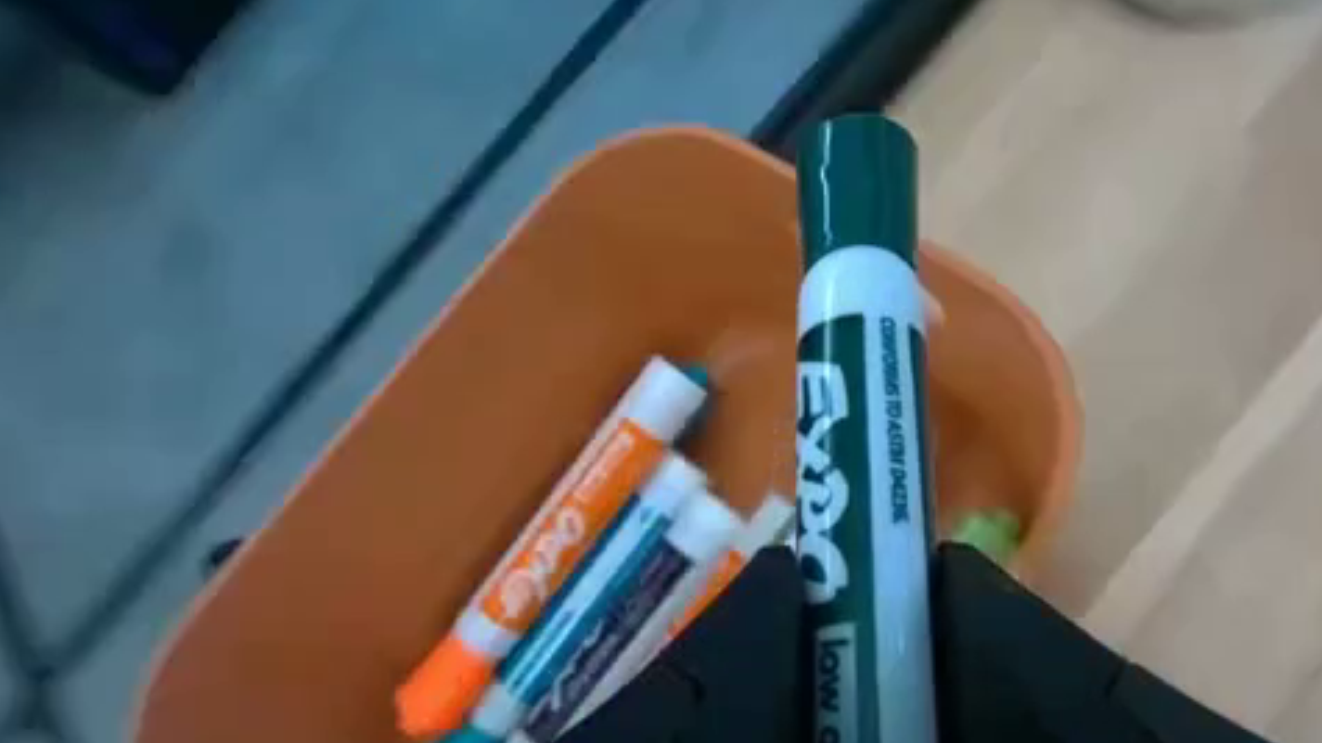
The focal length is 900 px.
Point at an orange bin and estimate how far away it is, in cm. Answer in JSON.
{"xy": [413, 596], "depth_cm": 24.4}
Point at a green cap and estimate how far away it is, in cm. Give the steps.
Position in the image: (858, 190)
Endpoints: (798, 193), (918, 187)
Apparent span = sqrt((918 - 798)^2 + (193 - 187)^2) = 120 px
Physical span ≈ 1.4 cm
Depth = focal length * physical span / apparent span = 900 * 1.4 / 120 = 10.5 cm
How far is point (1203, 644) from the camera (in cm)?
20.4
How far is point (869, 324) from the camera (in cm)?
9.8
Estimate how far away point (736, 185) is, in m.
0.211
